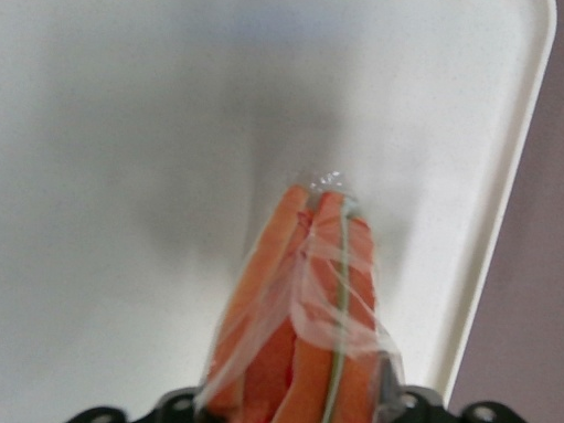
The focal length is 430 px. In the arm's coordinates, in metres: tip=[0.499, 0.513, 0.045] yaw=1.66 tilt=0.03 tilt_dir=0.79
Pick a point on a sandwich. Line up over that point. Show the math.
Sandwich: pixel (310, 326)
Where the gripper would land: (314, 309)
Offset right in the picture ≈ 0.002 m
Offset up in the picture ≈ 0.028 m, ignoring height (the point only appears below the landing spot because of the viewpoint)
Picture right, in the arm's axes = (cos(yaw), sin(yaw)) = (cos(1.66), sin(1.66)) = (-0.089, 0.996)
Picture up, in the arm's axes = (-sin(yaw), cos(yaw)) = (-0.996, -0.089)
Move = offset right × picture right + offset up × picture up = 0.002 × (-0.089, 0.996) + 0.028 × (-0.996, -0.089) = (-0.028, -0.001) m
Goal = tip + move = (0.499, 0.513) + (-0.028, -0.001) = (0.471, 0.512) m
Length of the move = √((-0.028)² + (-0.001)²) = 0.028 m
Already lined up (within 0.02 m)? 0.028 ≥ 0.02, so no
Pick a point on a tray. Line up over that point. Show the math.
Tray: pixel (145, 115)
Where the gripper would land: (314, 309)
Offset right in the picture ≈ -0.073 m
Offset up in the picture ≈ 0.093 m
Picture right, in the arm's axes = (cos(yaw), sin(yaw)) = (cos(1.66), sin(1.66)) = (-0.089, 0.996)
Picture up, in the arm's axes = (-sin(yaw), cos(yaw)) = (-0.996, -0.089)
Move = offset right × picture right + offset up × picture up = -0.073 × (-0.089, 0.996) + 0.093 × (-0.996, -0.089) = (-0.086, -0.081) m
Goal = tip + move = (0.499, 0.513) + (-0.086, -0.081) = (0.413, 0.432) m
Length of the move = √((-0.086)² + (-0.081)²) = 0.118 m
Already lined up (within 0.02 m)? 0.118 ≥ 0.02, so no
